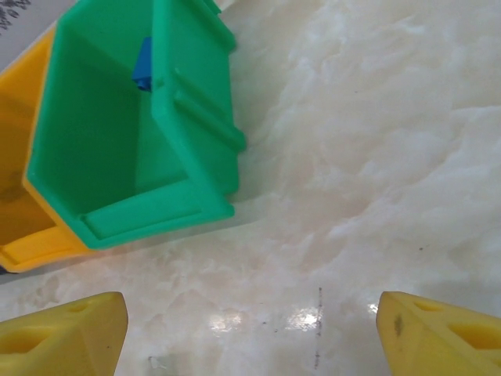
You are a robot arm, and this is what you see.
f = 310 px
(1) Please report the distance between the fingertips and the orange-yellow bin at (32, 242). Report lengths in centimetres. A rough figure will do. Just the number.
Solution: 23
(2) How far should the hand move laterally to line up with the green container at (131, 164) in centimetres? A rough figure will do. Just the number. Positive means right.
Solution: -10
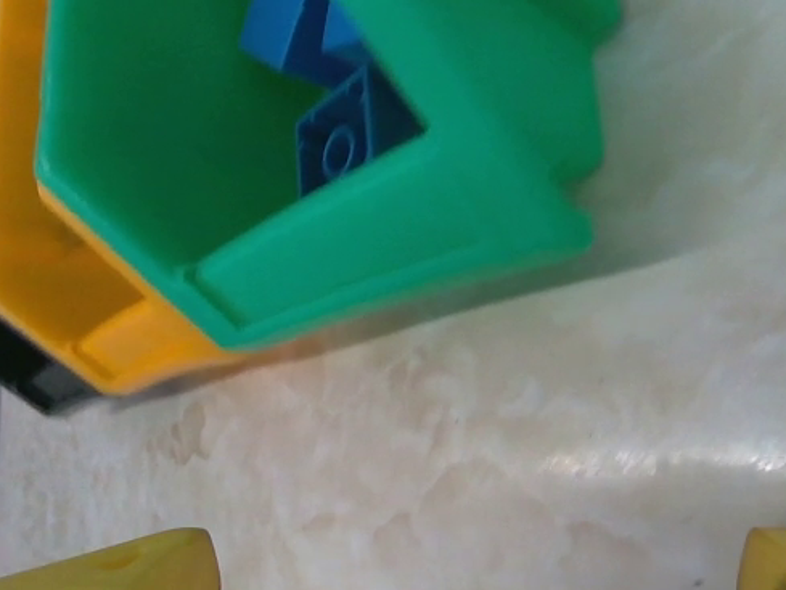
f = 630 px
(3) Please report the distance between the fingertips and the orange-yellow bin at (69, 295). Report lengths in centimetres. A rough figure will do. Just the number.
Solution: 23
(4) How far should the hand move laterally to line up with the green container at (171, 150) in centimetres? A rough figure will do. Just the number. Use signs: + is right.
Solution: -8
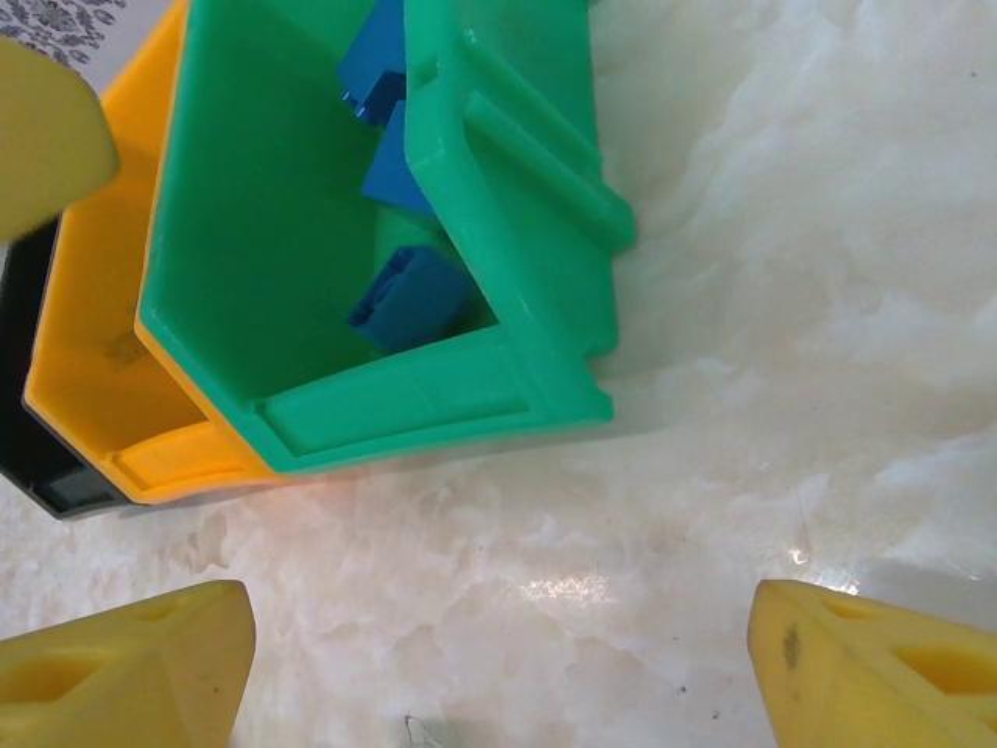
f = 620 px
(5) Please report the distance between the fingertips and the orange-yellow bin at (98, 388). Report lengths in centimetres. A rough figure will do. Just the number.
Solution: 25
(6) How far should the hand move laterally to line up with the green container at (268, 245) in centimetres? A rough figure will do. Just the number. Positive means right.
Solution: -8
